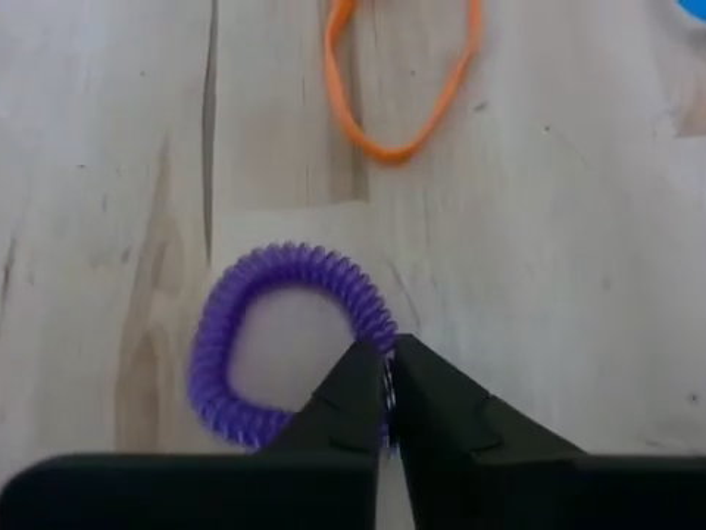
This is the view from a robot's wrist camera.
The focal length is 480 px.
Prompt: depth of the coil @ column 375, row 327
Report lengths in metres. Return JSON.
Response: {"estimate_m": 0.114}

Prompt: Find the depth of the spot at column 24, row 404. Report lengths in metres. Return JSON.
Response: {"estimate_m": 0.115}

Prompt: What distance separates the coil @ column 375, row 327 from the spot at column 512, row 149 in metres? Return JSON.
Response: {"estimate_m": 0.064}

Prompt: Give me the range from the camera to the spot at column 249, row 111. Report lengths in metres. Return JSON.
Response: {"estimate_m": 0.139}

